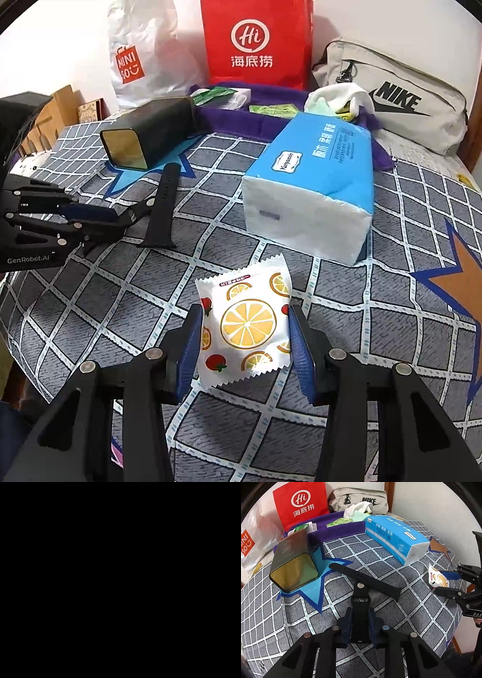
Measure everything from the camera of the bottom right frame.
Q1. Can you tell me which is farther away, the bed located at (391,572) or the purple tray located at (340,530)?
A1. The purple tray, I'd say.

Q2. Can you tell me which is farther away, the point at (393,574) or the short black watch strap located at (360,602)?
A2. The point at (393,574), I'd say.

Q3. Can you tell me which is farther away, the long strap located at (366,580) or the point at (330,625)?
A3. The long strap located at (366,580), I'd say.

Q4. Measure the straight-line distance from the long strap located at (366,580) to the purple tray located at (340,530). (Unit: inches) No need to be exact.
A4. The distance is about 7 in.

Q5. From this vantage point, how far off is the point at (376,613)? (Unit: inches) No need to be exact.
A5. It's roughly 5 in from the lens.

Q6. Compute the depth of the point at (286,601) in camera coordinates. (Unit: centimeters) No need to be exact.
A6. It's 13 cm away.

